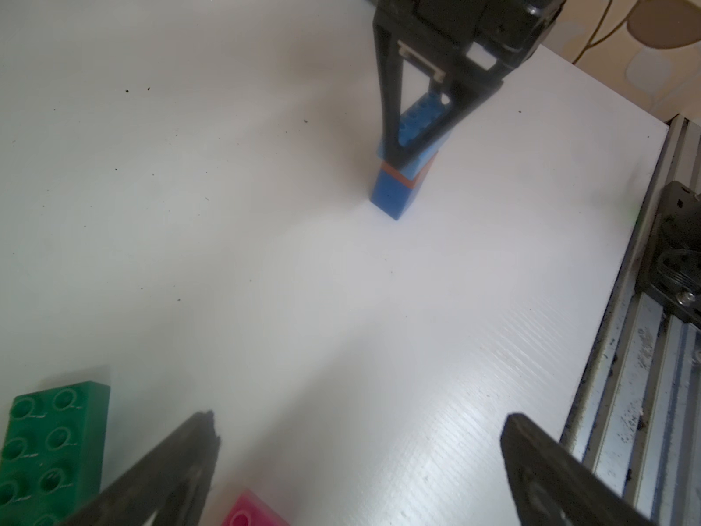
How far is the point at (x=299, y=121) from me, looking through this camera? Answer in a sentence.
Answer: The camera is separated from the point at (x=299, y=121) by 11.4 in.
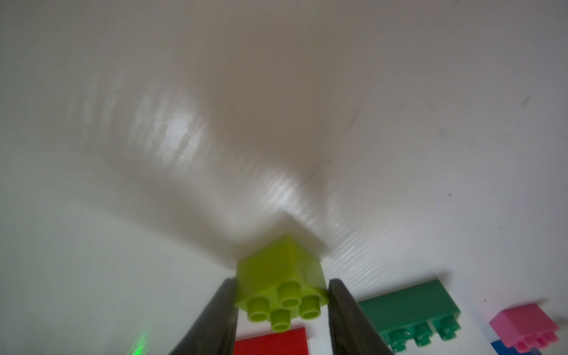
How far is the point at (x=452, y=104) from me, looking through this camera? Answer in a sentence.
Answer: The camera is separated from the point at (x=452, y=104) by 2.4 in.
